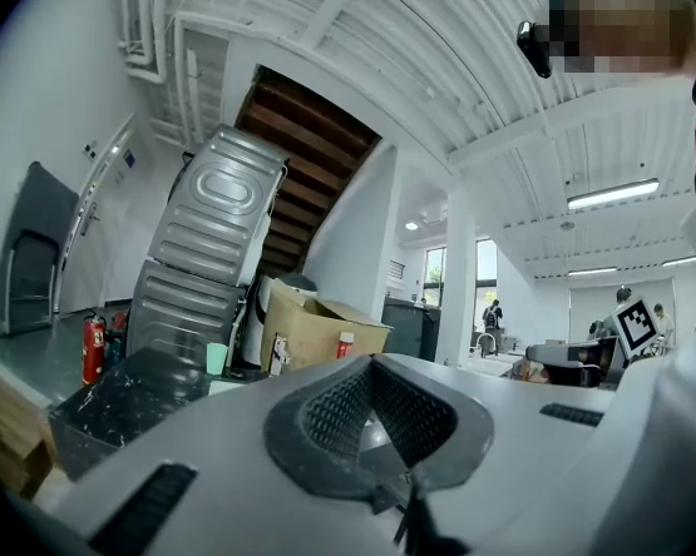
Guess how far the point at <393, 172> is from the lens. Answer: 1.49 m
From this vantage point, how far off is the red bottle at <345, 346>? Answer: 0.80 m
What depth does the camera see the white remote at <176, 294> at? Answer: not found
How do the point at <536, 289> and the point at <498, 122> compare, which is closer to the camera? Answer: the point at <498, 122>
